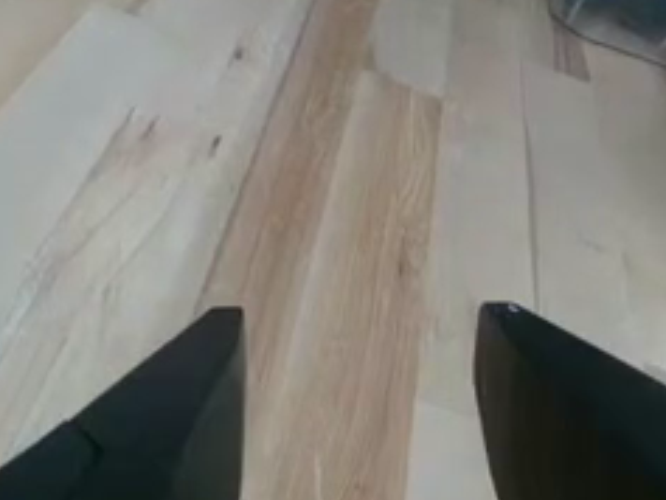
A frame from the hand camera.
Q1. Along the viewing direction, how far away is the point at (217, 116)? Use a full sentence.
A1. In this image, the depth of the point at (217, 116) is roughly 38.3 cm.

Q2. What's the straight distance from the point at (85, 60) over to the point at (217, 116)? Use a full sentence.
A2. distance from the point at (85, 60) to the point at (217, 116) is roughly 6.3 cm

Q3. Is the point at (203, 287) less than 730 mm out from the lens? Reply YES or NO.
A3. YES

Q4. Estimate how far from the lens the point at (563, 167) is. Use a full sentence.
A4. From the viewpoint of this photo, the point at (563, 167) is 44.6 cm away.

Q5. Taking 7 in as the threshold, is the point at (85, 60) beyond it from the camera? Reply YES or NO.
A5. YES

